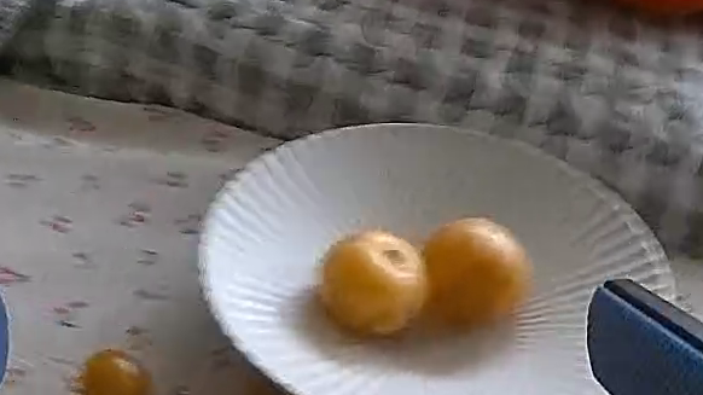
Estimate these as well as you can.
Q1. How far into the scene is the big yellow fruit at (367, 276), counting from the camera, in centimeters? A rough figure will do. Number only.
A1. 38

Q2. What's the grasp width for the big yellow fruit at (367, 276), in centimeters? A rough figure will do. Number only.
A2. 5

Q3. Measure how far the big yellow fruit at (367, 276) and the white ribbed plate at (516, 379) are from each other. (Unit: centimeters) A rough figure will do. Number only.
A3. 8

